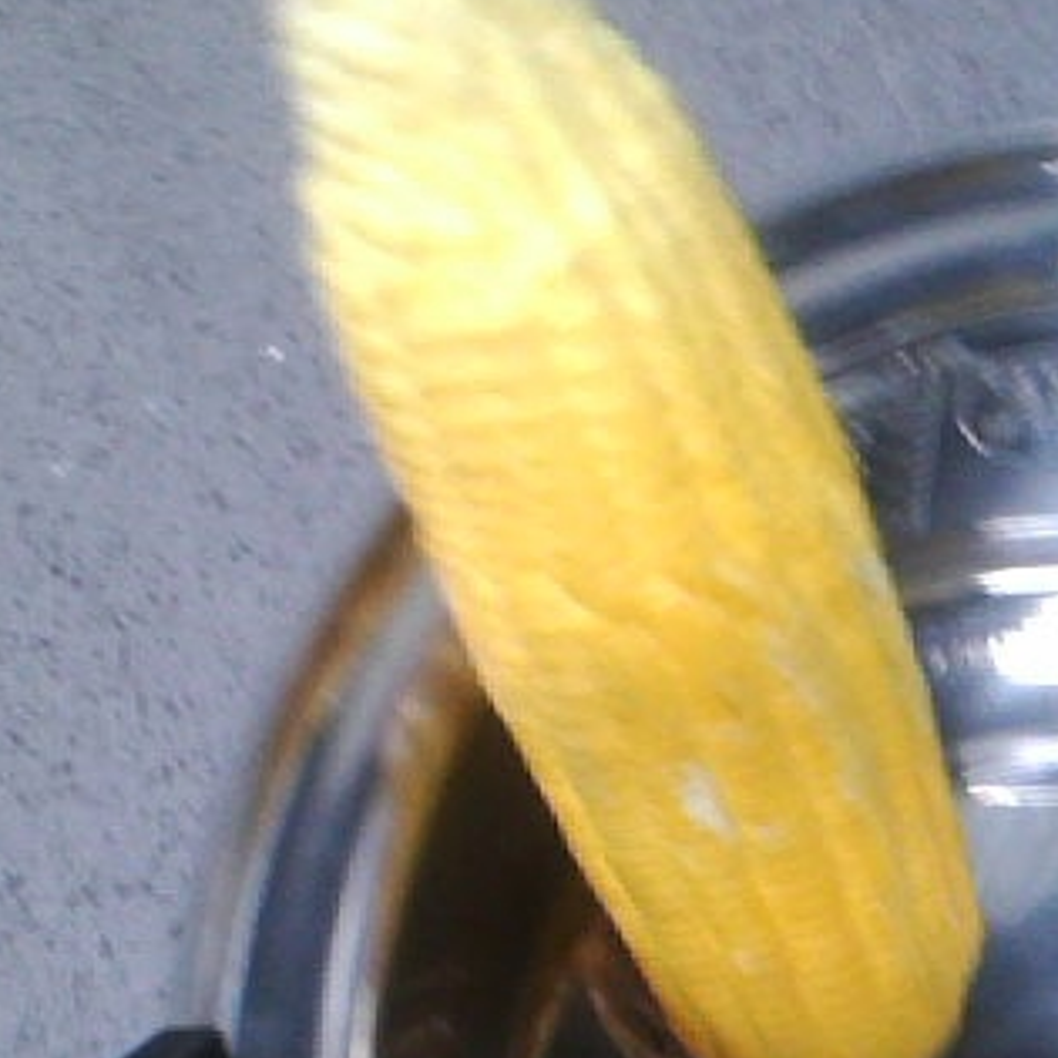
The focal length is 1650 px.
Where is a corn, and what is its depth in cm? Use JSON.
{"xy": [609, 434], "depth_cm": 14.7}
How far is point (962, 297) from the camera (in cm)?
20.7
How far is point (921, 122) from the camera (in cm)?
37.4
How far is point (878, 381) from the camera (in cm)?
21.2
